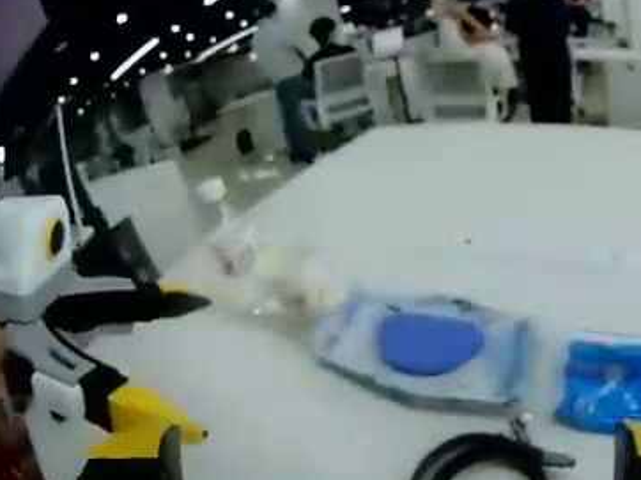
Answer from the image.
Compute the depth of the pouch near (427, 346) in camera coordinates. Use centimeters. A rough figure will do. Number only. 33
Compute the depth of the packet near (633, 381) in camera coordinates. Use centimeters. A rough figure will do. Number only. 20
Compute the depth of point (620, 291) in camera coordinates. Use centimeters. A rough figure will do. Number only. 30
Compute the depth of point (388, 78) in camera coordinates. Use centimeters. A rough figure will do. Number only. 348
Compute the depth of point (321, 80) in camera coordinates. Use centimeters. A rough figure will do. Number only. 270
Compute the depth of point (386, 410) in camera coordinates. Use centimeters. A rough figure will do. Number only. 29
